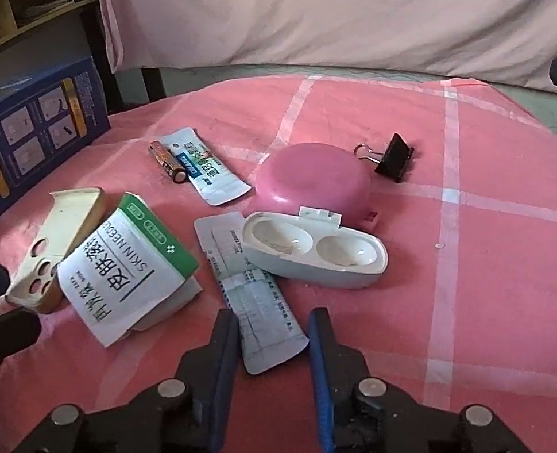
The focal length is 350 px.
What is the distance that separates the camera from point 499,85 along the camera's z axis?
867mm

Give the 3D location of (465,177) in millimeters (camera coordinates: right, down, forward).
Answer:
(103, -27, 173)

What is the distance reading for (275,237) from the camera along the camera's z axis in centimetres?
13.7

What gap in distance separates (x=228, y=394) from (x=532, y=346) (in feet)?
0.356

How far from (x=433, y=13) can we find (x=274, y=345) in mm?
1016

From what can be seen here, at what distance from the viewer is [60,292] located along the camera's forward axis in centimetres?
13.8

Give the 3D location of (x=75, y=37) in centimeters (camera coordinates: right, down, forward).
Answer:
(-86.7, -82.1, 117.6)

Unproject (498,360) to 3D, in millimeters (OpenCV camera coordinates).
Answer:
(78, 46, 100)

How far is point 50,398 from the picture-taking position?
10.3 centimetres

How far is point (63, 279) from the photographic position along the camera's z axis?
122 mm

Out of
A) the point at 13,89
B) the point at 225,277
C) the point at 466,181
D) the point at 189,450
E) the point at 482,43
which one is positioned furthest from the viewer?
the point at 482,43

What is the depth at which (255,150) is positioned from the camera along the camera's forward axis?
208 mm

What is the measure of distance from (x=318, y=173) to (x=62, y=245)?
13.2cm

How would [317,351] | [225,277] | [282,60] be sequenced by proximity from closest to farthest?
[317,351], [225,277], [282,60]

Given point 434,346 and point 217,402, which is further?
point 434,346

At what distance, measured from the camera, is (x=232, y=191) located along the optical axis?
182mm

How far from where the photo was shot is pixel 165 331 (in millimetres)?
121

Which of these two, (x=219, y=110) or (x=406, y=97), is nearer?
(x=406, y=97)

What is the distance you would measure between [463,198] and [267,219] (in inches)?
4.07

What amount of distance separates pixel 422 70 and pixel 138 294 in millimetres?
1058

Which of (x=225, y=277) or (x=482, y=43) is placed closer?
(x=225, y=277)

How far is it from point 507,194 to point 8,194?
0.322 metres

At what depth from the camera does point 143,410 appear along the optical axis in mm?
67
